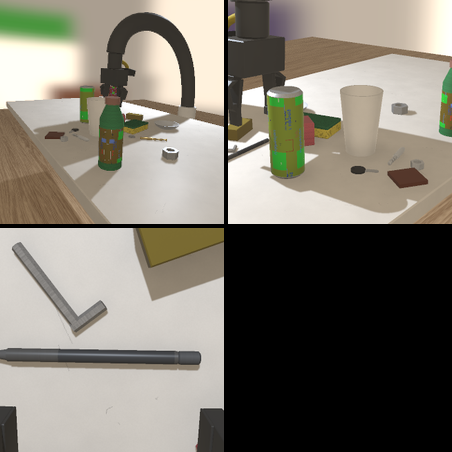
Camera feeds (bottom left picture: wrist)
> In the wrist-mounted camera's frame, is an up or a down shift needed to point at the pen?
up
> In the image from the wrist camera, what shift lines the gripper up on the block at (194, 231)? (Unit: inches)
1.5 in right, 3.1 in up
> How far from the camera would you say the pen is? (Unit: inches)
6.8 in
